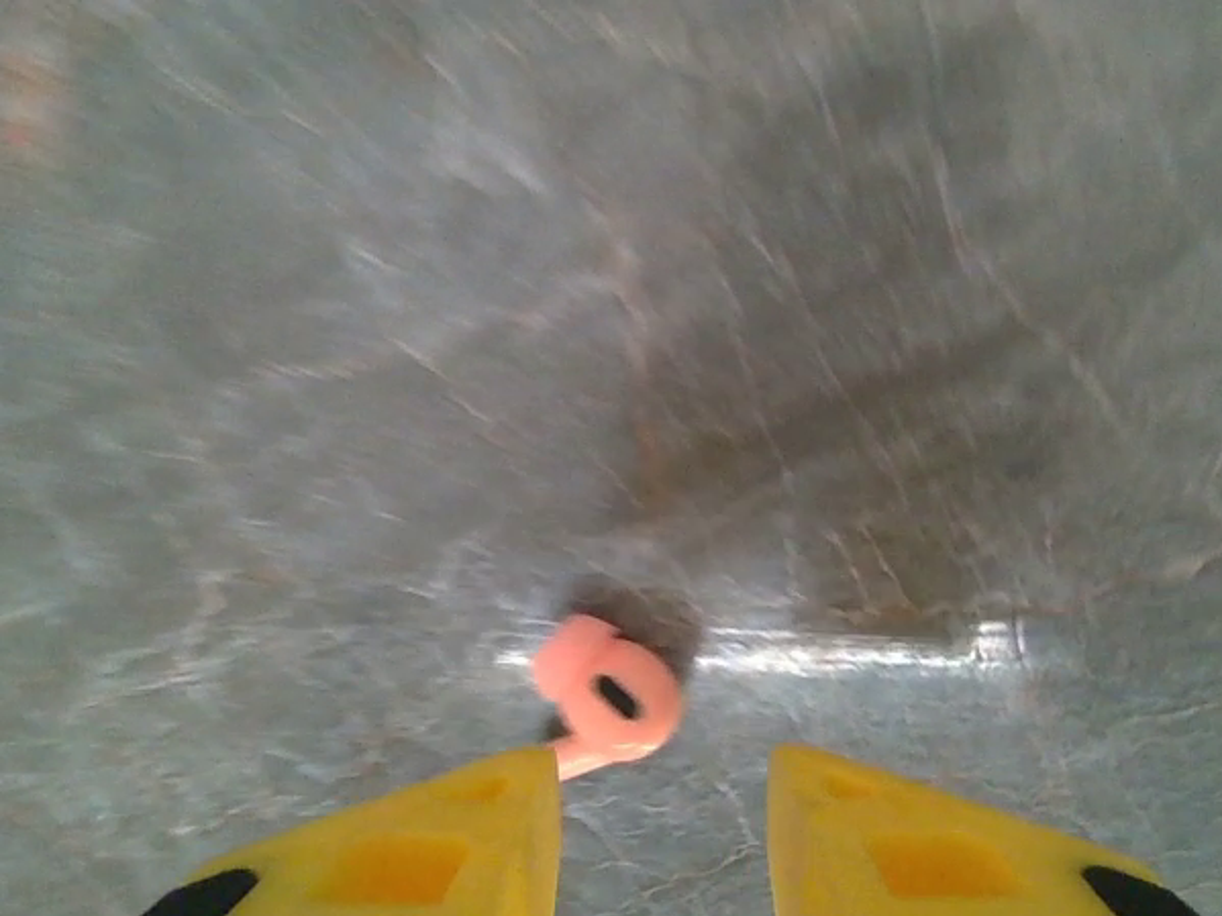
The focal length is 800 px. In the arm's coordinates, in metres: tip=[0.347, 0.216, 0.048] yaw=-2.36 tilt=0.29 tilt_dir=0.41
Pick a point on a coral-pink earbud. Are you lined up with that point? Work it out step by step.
Coral-pink earbud: pixel (615, 692)
Where the gripper would land: (707, 673)
Offset right in the image ≈ -0.011 m
Offset up in the image ≈ 0.001 m
Image right, in the arm's axes = (cos(yaw), sin(yaw)) = (cos(-2.36), sin(-2.36)) = (-0.710, -0.704)
Image up, in the arm's axes = (-sin(yaw), cos(yaw)) = (0.704, -0.710)
Move = offset right * image right + offset up * image up = -0.011 * (-0.710, -0.704) + 0.001 * (0.704, -0.710) = (0.009, 0.007) m
Target = tip + move = (0.347, 0.216) + (0.009, 0.007) = (0.356, 0.223) m
Length of the move = sqrt(0.009^2 + 0.007^2) = 0.011 m
Lined up (within 0.02 m)? 0.011 < 0.02, so yes
